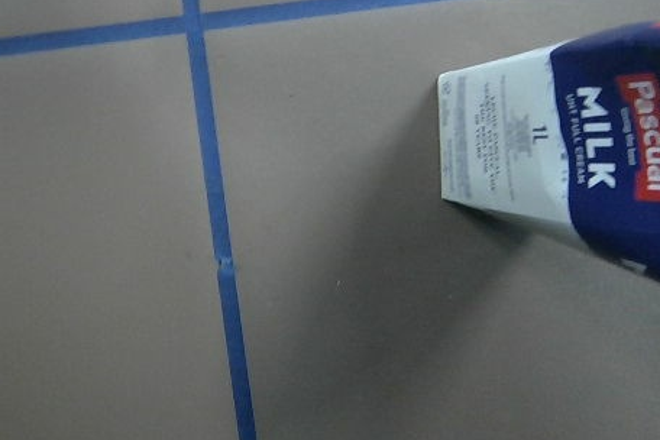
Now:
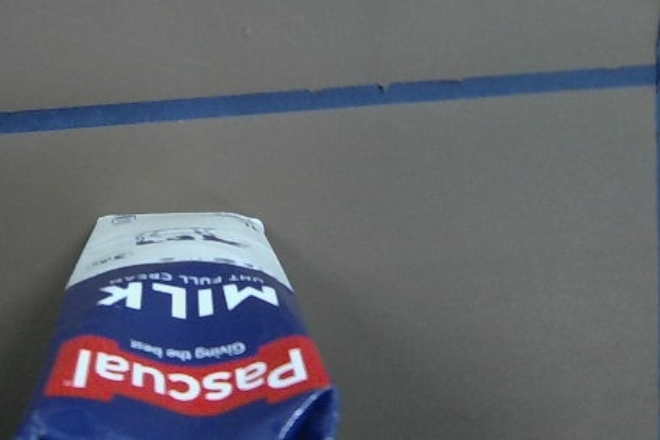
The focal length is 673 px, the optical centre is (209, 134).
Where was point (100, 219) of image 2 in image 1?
[441, 75]
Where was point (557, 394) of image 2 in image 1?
out of view
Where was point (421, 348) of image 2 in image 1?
out of view
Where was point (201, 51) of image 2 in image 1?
out of view
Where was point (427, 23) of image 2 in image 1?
out of view
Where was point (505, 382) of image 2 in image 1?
out of view
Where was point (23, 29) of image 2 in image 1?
out of view
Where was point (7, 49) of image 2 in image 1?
out of view
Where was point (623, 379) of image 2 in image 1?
out of view
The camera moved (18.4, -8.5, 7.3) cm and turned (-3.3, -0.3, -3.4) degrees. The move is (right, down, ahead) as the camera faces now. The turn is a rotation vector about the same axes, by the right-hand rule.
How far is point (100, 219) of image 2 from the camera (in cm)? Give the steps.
In image 1: (441, 75)
Lens distortion: small
Without the rotation = (441, 75) rotated by (3.3, 0.3, 3.4) degrees = (451, 50)
Parallax in x = 451 - 100 = 351 px
Pixels from centre = 451 - 209 = 242 px
Depth = (focal length * move right - pixels from centre * move ahead) / parallax = (673 * 18.4 - 242 * 7.3) / 351 = (12383.2 - 1766.6) / 351 = 10616.6 / 351 = 30.2 cm
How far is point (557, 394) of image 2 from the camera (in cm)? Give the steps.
In image 1: out of view, so can't triangulate
Depth ~ 32.3 cm
